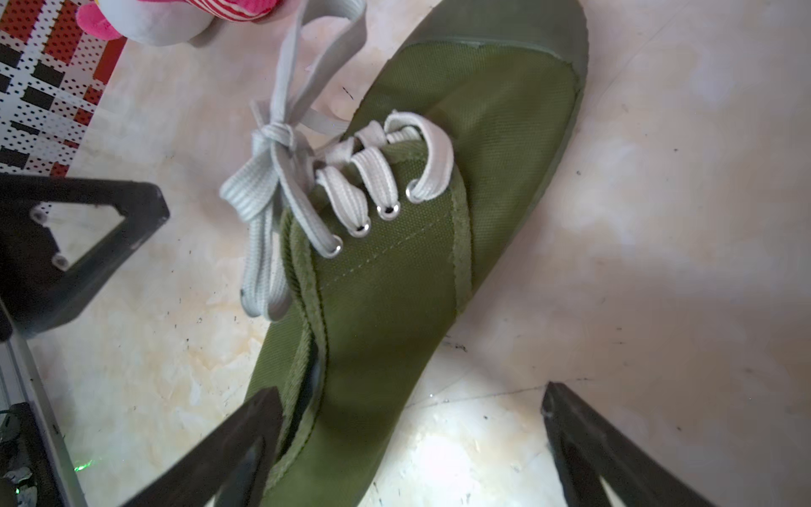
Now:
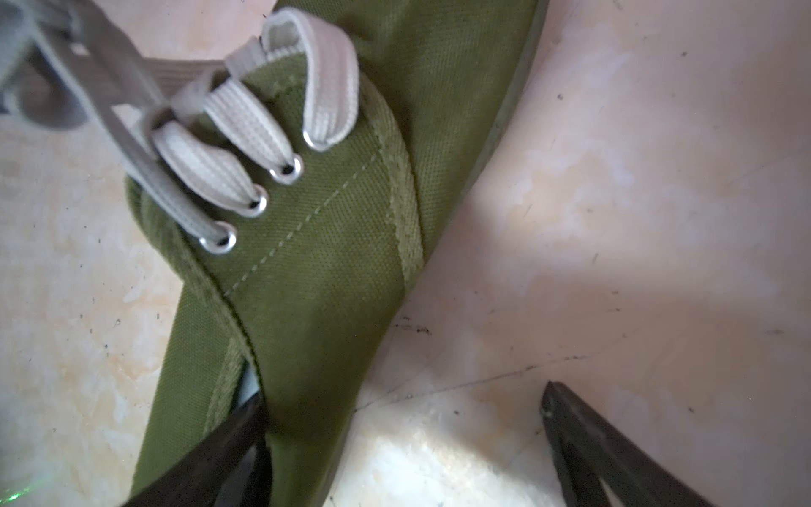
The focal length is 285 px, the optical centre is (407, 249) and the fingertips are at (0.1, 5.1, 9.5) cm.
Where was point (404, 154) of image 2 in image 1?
[467, 216]
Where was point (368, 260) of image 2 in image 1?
[432, 286]
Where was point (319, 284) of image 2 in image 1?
[391, 295]
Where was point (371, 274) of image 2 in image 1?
[433, 297]
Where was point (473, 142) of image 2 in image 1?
[515, 213]
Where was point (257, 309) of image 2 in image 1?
[338, 305]
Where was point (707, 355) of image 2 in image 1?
[691, 385]
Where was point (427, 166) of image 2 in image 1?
[481, 227]
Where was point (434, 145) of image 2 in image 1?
[487, 213]
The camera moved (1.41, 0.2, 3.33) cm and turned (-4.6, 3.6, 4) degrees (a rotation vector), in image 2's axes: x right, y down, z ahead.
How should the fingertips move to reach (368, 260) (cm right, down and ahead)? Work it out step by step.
Same point in image 1: (432, 286)
Lens distortion: small
With the camera's turn undone = (432, 286) rotated by (4.6, -3.6, -4) degrees = (416, 262)
Shift in x = 416 - 368 = 48 px
Pixels from centre = 416 - 407 = 9 px
Depth = (focal length × move right - pixels from centre × move ahead) / shift = (285 × 1.41 - 9 × 3.33) / 48 = (401.85 - 29.97) / 48 = 371.88 / 48 = 7.7 cm
Right of the camera = (x - centre x) × depth / focal length = (368 - 407) × 7.7 / 285 = -1.1 cm
Down from the camera = (y - centre y) × depth / focal length = (260 - 249) × 7.7 / 285 = 0.3 cm
Offset = (right, down, depth) - fingertips = (-1.1, 0.3, 7.7) - (0.1, 5.1, 9.5) = (-1.2, -4.8, -1.8) cm
Between the fingers? no
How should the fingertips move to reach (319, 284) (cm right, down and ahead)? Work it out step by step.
Same point in image 1: (391, 295)
Lens distortion: small
With the camera's turn undone = (391, 295) rotated by (4.6, -3.6, -4) degrees = (376, 274)
Shift in x = 376 - 319 = 57 px
Pixels from centre = 376 - 407 = -31 px
Depth = (focal length × move right - pixels from centre × move ahead) / shift = (285 × 1.41 - (-31) × 3.33) / 57 = (401.85 - (-103.23)) / 57 = 505.08 / 57 = 8.9 cm
Right of the camera = (x - centre x) × depth / focal length = (319 - 407) × 8.9 / 285 = -2.7 cm
Down from the camera = (y - centre y) × depth / focal length = (284 - 249) × 8.9 / 285 = 1.1 cm
Offset = (right, down, depth) - fingertips = (-2.7, 1.1, 8.9) - (0.1, 5.1, 9.5) = (-2.8, -4.0, -0.6) cm
Between the fingers? no
